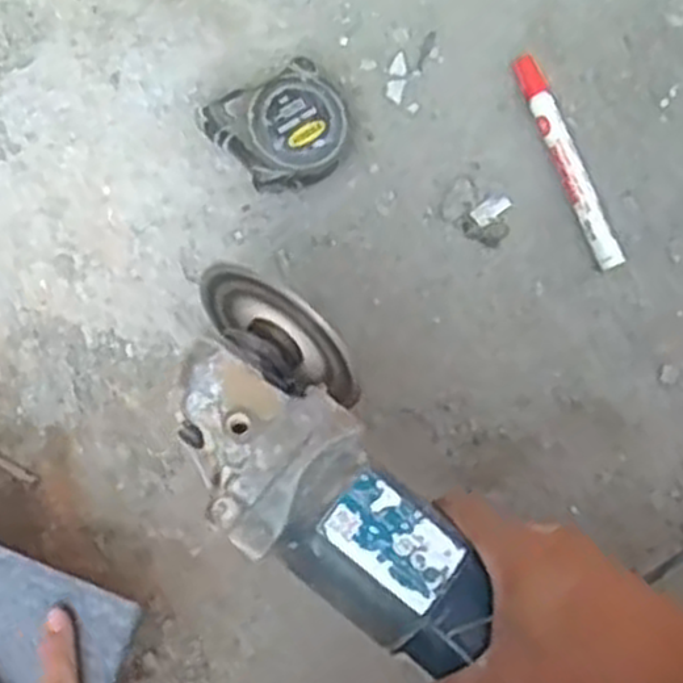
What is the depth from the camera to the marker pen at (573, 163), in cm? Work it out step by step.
Edge pixels: (520, 55), (613, 267)
Actual span parallel to the image plane ≈ 14.8 cm
Apparent span = √((613 − 520)² + (267 − 55)²) = 232 px
Focal length ≈ 1030 px
Depth = focal length × actual span ÷ apparent span = 1030 × 14.8 ÷ 232 = 65.7 cm
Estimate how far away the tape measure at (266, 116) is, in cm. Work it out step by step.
Edge pixels: (225, 149), (339, 90)
Actual span parallel to the image plane ≈ 7.9 cm
Apparent span = √((339 − 225)² + (149 − 90)²) = 128 px
Depth = focal length × actual span ÷ apparent span = 1030 × 7.9 ÷ 128 = 63.6 cm
